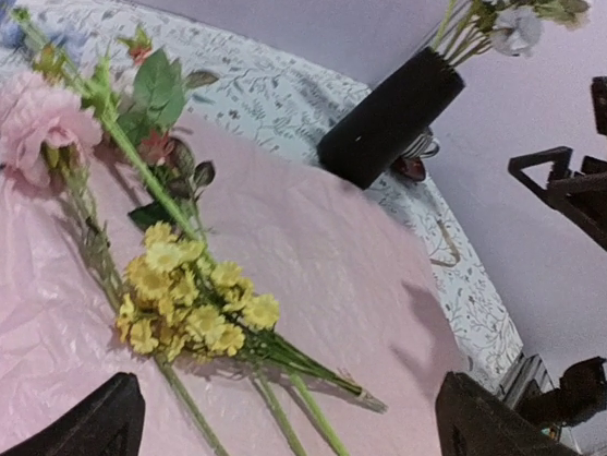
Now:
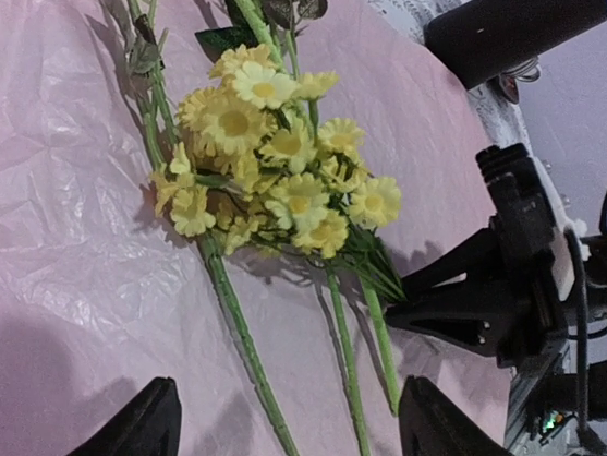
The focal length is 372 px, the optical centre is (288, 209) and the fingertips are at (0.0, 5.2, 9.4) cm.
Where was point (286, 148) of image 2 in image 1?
[185, 291]
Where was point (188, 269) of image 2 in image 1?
[150, 375]
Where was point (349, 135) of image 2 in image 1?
[234, 272]
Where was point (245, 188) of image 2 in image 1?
[167, 319]
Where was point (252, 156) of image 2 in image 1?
[166, 299]
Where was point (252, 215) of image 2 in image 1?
[182, 334]
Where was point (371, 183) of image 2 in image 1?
[254, 301]
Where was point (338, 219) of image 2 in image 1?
[234, 329]
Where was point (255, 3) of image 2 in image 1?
[163, 184]
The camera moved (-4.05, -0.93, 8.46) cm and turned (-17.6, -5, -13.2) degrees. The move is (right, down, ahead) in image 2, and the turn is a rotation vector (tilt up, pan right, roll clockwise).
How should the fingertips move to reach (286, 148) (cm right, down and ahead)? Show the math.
In image 1: (185, 291)
Lens distortion: too large to triangulate
Depth ≈ 12.8 cm
Right of the camera = (x - centre x) × depth / focal length = (286 - 288) × 12.8 / 372 = -0.1 cm
Down from the camera = (y - centre y) × depth / focal length = (148 - 209) × 12.8 / 372 = -2.1 cm
Offset = (right, down, depth) - fingertips = (-0.1, -2.1, 12.8) - (0.0, 5.2, 9.4) = (-0.1, -7.3, 3.4) cm
Between the fingers? no
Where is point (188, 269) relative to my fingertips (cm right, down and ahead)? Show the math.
In image 1: (150, 375)
Lens distortion: too large to triangulate
Depth ≈ 15.9 cm
Right of the camera ≈ -4.4 cm
Down from the camera ≈ 2.7 cm
Offset = (right, down, depth) - fingertips = (-4.4, 2.7, 15.9) - (0.0, 5.2, 9.4) = (-4.4, -2.5, 6.5) cm
Between the fingers? no
